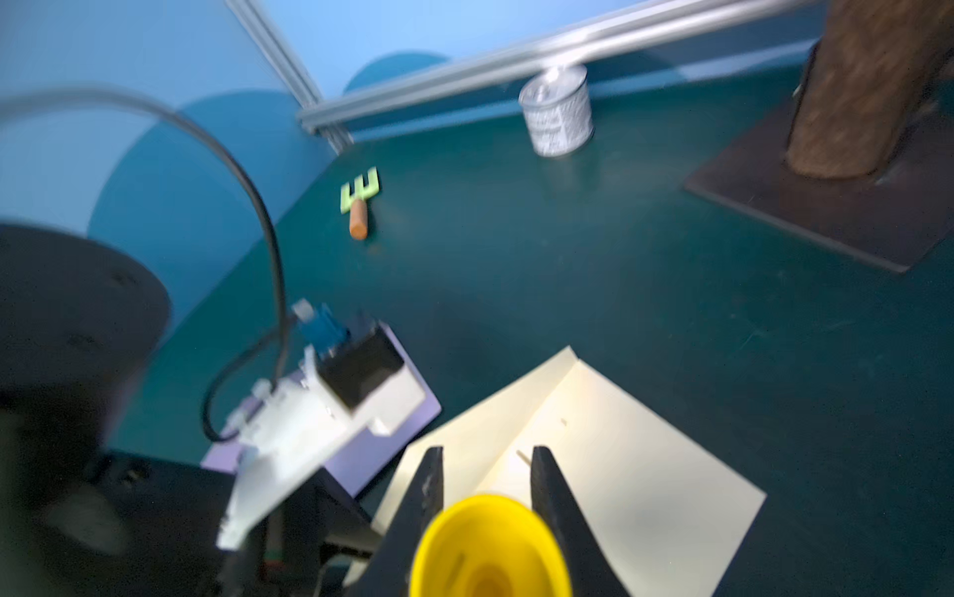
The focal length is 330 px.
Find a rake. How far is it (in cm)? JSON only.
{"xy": [359, 198], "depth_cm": 55.8}
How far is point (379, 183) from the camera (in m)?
0.590
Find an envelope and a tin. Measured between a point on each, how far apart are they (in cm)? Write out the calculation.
Envelope: at (618, 465), depth ~ 19.8 cm
Tin: at (557, 117), depth ~ 38.8 cm
Gap across the image ~ 27.8 cm
Depth gap = 38.8 - 19.8 = 19.0 cm
Total distance = sqrt(gap across the image**2 + depth gap**2) = sqrt(27.8**2 + 19.0**2) = 33.7 cm
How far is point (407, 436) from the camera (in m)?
0.263
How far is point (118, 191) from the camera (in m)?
0.465
